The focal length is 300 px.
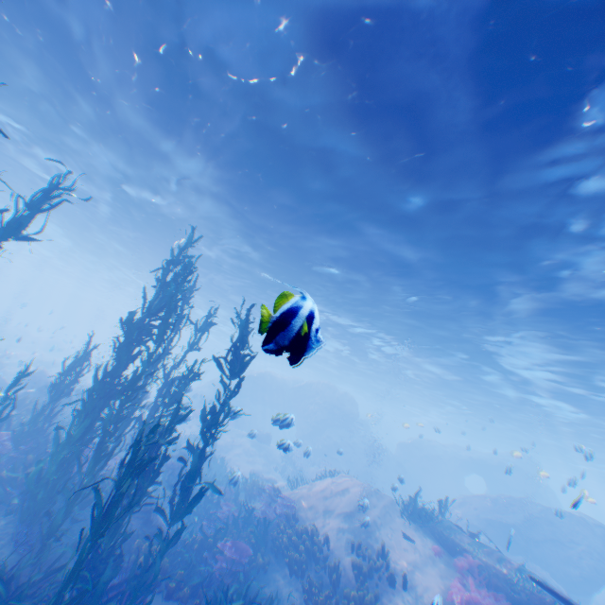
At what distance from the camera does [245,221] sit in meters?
15.0

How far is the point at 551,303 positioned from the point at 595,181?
21.0ft

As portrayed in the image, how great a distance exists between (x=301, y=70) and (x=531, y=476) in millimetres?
42220

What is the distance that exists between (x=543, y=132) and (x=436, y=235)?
449 centimetres

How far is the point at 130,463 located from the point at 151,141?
11736mm

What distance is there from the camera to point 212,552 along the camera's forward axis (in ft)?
31.8

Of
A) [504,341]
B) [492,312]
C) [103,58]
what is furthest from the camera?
[504,341]

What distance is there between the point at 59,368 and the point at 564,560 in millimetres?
45601

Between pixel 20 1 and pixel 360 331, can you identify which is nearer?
pixel 20 1

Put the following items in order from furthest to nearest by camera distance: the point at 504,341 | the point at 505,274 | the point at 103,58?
the point at 504,341 → the point at 505,274 → the point at 103,58

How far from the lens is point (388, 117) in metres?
7.82

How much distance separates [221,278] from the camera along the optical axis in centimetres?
2411

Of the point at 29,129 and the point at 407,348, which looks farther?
the point at 407,348

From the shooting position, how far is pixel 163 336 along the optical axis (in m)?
8.34

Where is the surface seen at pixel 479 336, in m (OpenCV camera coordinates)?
(10.02, 1.90, 17.09)

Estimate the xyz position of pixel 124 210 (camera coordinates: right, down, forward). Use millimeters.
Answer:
(-11174, -5780, 18969)

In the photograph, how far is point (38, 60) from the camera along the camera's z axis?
1034 centimetres

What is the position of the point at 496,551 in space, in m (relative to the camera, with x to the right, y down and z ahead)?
(6.81, 8.74, 10.61)

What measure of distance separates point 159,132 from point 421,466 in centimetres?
3827

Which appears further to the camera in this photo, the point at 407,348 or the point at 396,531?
the point at 407,348

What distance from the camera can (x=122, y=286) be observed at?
141ft

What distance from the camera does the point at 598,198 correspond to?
7.75 m

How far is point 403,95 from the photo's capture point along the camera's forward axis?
7207mm
